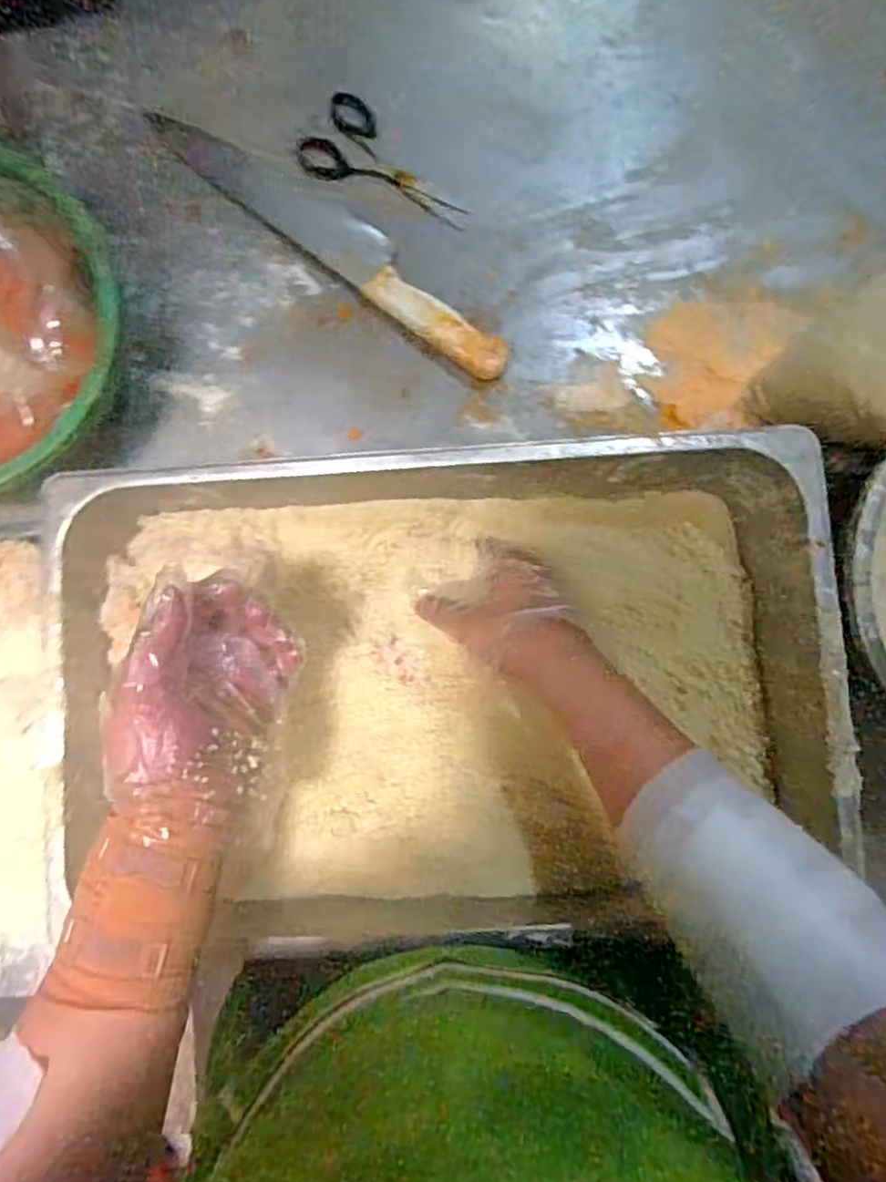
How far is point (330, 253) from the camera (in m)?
0.579
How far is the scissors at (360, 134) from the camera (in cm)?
60.0
